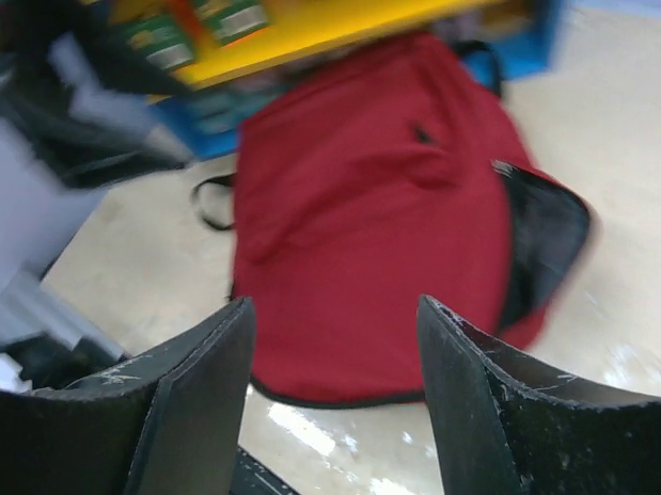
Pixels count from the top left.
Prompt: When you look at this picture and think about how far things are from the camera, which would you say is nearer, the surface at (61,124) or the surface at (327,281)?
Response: the surface at (61,124)

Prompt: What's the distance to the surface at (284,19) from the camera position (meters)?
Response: ~0.486 m

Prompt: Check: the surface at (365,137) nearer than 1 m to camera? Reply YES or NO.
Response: YES

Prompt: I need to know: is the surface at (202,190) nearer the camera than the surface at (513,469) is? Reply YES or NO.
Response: NO

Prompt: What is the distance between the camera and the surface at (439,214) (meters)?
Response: ~0.380 m

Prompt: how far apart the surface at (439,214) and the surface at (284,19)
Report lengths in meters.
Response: ~0.297 m

